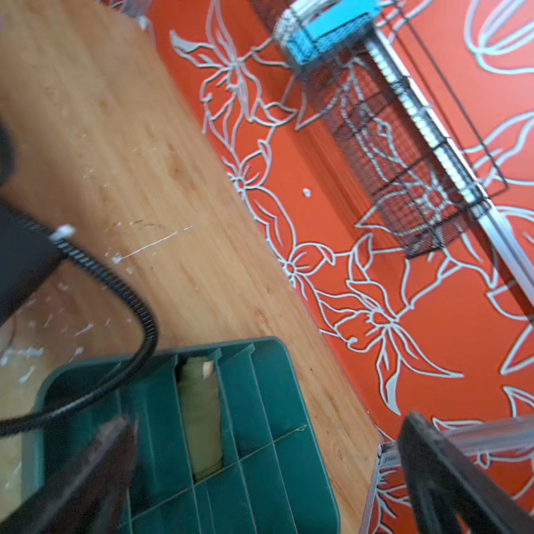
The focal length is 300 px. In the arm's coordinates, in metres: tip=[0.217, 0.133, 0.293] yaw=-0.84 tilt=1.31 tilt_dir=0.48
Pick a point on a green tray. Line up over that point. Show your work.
Green tray: pixel (267, 492)
Where the gripper would land: (27, 507)
Gap right in the picture ≈ 0.229 m
Gap up in the picture ≈ 0.022 m
Picture right, in the arm's axes = (cos(yaw), sin(yaw)) = (cos(-0.84), sin(-0.84)) = (0.667, -0.745)
Picture up, in the arm's axes = (-sin(yaw), cos(yaw)) = (0.745, 0.667)
Move = gap right × picture right + gap up × picture up = 0.229 × (0.667, -0.745) + 0.022 × (0.745, 0.667) = (0.169, -0.156) m
New position = tip + move = (0.217, 0.133) + (0.169, -0.156) = (0.386, -0.023) m
Length of the move = √(0.169² + (-0.156)²) = 0.230 m
Already lined up (within 0.02 m)? 0.230 ≥ 0.02, so no
